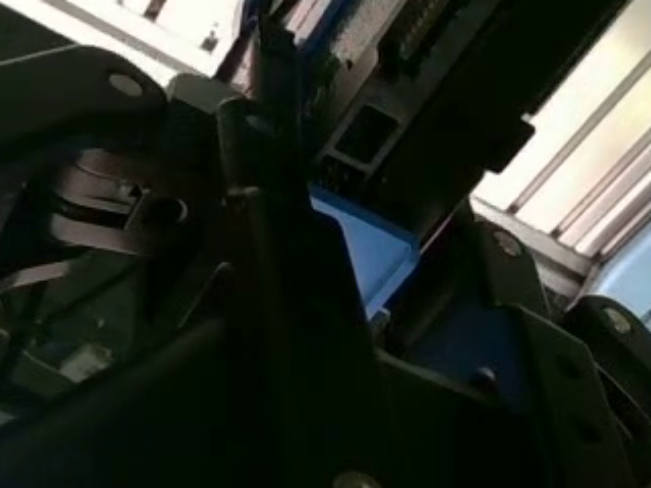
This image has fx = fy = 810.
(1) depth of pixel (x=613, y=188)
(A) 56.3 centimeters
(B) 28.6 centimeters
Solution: A
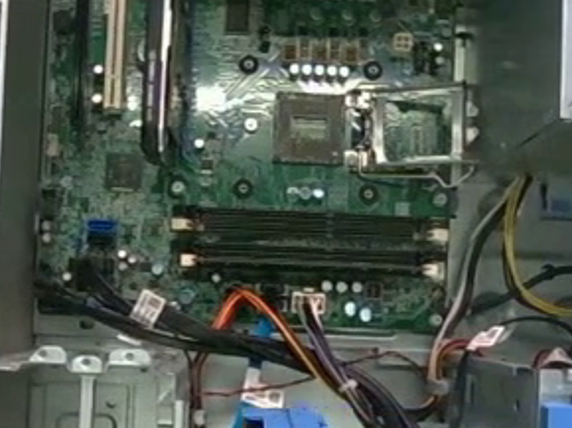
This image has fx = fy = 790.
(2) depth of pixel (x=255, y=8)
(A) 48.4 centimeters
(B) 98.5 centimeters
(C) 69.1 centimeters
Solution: A
